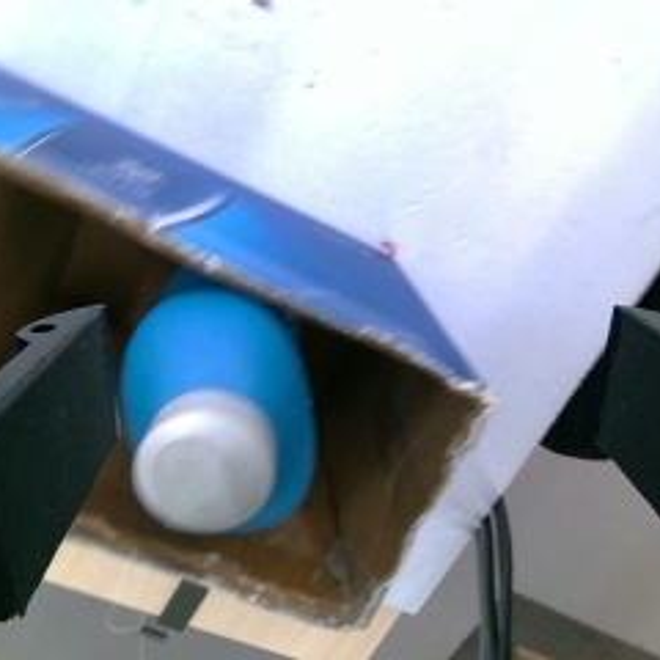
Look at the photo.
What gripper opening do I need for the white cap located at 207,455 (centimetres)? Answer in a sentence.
For the white cap located at 207,455, the width is 3.3cm.

